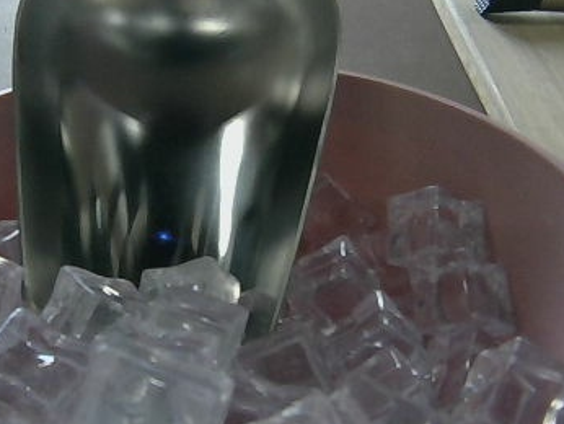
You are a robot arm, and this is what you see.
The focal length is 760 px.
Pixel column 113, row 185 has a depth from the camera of 218mm.
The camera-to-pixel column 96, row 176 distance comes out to 217mm.
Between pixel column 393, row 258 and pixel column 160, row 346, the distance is 92mm.
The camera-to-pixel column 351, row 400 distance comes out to 193mm.
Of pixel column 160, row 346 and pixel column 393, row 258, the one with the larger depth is pixel column 393, row 258.
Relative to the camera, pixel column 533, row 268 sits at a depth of 236mm.
